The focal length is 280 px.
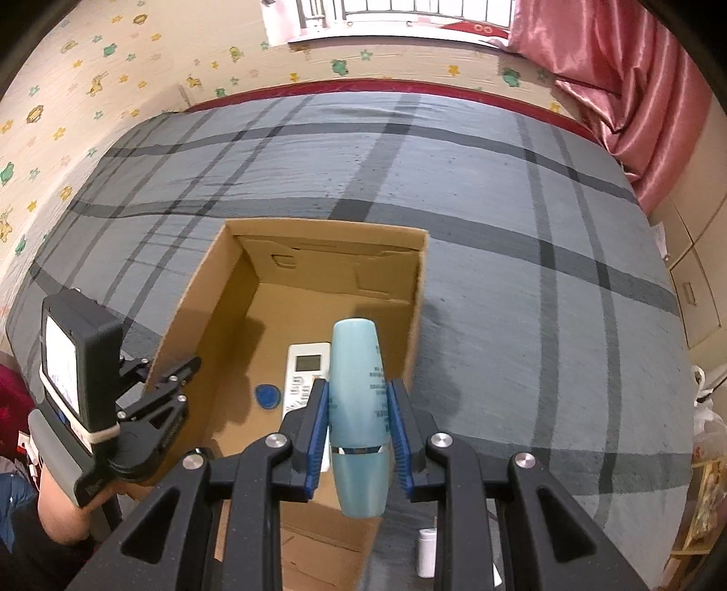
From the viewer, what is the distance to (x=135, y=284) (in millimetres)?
394

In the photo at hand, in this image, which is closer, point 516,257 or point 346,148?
point 516,257

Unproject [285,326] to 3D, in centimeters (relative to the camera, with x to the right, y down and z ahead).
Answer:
(-8.8, 1.3, 32.7)

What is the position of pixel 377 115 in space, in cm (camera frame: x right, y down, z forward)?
(4.7, -48.7, 55.5)

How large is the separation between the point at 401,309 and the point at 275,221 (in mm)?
171

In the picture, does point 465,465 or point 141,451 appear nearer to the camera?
point 465,465

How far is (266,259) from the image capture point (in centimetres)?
31.4

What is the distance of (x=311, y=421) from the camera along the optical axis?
0.087m

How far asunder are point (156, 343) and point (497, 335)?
1.518 feet

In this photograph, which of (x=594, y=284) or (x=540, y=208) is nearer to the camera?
(x=594, y=284)

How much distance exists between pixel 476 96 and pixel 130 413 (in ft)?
4.087

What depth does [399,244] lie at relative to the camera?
0.242 meters

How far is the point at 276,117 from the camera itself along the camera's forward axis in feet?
2.024

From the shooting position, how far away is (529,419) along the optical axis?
9.59 inches

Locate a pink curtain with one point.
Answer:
(613, 59)

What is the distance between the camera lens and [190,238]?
0.433 m

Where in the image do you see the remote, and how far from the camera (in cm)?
[304, 364], 28.6 cm

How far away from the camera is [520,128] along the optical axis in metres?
0.502

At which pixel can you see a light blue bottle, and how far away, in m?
[359, 409], 0.103 m

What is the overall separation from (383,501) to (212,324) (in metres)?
0.247
